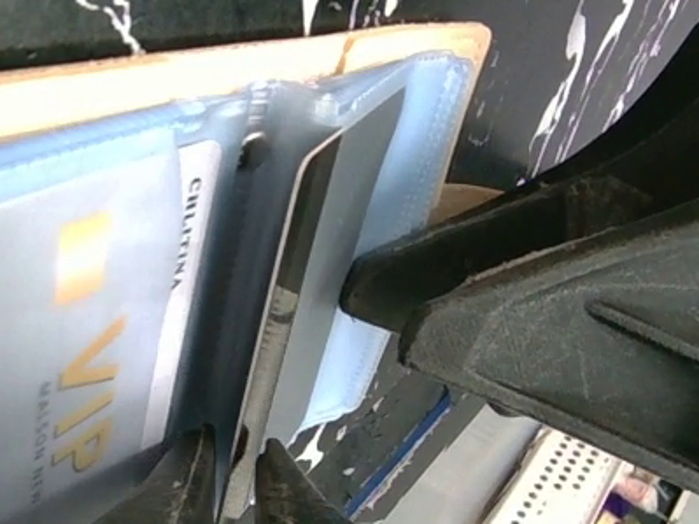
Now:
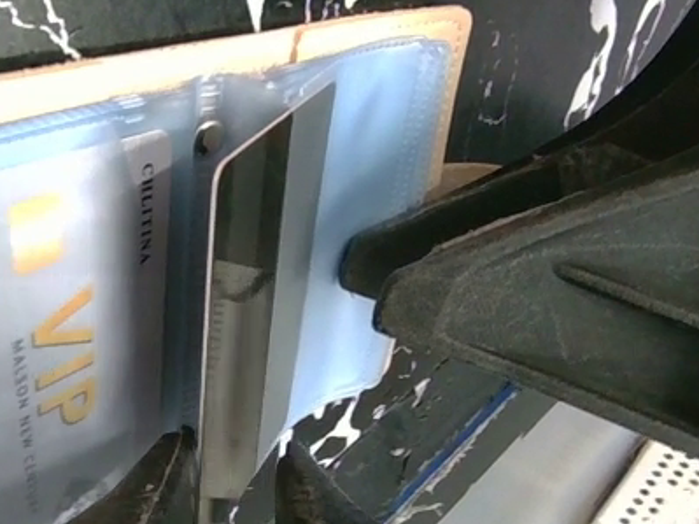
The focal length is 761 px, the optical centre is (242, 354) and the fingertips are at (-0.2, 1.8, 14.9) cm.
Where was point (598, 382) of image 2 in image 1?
[615, 422]
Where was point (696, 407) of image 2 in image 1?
out of view
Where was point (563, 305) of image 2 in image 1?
[590, 343]
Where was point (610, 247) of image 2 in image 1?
[640, 286]
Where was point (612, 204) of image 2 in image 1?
[650, 243]
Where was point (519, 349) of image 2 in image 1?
[544, 387]
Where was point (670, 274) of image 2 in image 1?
[691, 315]
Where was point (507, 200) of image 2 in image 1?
[518, 229]
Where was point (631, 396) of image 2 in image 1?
[644, 436]
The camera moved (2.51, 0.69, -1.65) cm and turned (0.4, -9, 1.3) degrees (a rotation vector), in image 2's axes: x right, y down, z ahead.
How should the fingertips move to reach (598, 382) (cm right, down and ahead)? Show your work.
In image 1: (615, 422)
Lens distortion: small
Corrected for the turn = (615, 422) rotated by (-0.4, 9, -1.3) degrees = (779, 424)
Parallax in x = 779 − 598 = 181 px
Pixels from centre = 779 − 242 = 537 px
Depth = (focal length × move right − pixels from centre × move ahead) / parallax = (761 × 2.51 − 537 × (-1.65)) / 181 = (1910.11 − (-886.05)) / 181 = 2796.16 / 181 = 15.4 cm
Right of the camera = (x − centre x) × depth / focal length = (598 − 242) × 15.4 / 761 = 7.2 cm
Down from the camera = (y − centre y) × depth / focal length = (382 − 354) × 15.4 / 761 = 0.6 cm
Offset = (right, down, depth) − fingertips = (7.2, 0.6, 15.4) − (-0.2, 1.8, 14.9) = (7.4, -1.2, 0.5) cm
Between the fingers? no
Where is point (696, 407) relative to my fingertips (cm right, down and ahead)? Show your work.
In image 1: out of view, so can't triangulate
Depth ≈ 15.2 cm
Right of the camera = (x − centre x) × depth / focal length = (696 − 242) × 15.2 / 761 = 9.1 cm
Down from the camera = (y − centre y) × depth / focal length = (407 − 354) × 15.2 / 761 = 1.1 cm
Offset = (right, down, depth) − fingertips = (9.1, 1.1, 15.2) − (-0.2, 1.8, 14.9) = (9.3, -0.7, 0.3) cm
Between the fingers? no
